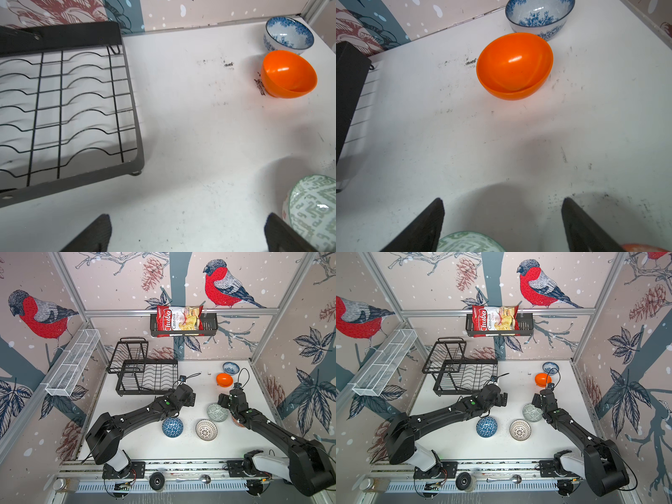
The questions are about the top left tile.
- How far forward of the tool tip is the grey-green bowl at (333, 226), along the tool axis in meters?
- About 0.089 m
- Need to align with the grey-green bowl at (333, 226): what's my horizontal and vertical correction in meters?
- Right by 0.222 m, then down by 0.142 m
